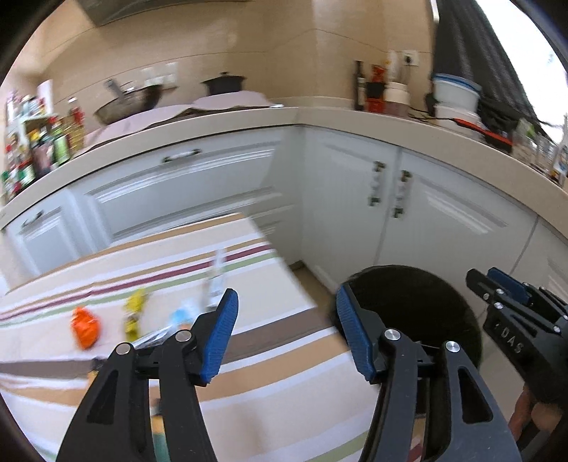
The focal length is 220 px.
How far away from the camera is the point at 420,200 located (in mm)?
413

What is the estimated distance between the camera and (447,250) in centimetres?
38.2

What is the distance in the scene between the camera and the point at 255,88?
1013 millimetres

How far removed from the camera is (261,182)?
2.451ft

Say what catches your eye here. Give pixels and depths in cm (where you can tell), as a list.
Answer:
- orange wrapper (85, 326)
- light blue wrapper (182, 316): 18.7 cm
- black bin (415, 313): 35.7 cm
- beige L-shaped counter (319, 117): 58.1 cm
- white packet (216, 280): 24.4 cm
- yellow wrapper (134, 314): 18.4 cm

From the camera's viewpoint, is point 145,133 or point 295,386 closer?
point 295,386

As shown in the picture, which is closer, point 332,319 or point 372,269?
point 332,319

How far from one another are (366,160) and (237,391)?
1.817ft

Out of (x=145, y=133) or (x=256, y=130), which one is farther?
(x=256, y=130)

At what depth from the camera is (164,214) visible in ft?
2.035

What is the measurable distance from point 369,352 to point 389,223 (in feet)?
1.668

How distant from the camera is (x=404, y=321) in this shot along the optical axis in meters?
0.369

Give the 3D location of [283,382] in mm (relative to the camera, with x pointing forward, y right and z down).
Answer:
(155, -3, 121)

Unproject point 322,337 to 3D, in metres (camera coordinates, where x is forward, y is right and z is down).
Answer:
(0.191, 0.034, 0.094)

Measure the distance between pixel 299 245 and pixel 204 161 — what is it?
22.67 inches

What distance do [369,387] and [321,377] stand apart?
4.4cm

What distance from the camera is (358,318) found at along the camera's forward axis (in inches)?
3.48

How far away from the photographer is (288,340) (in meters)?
0.190
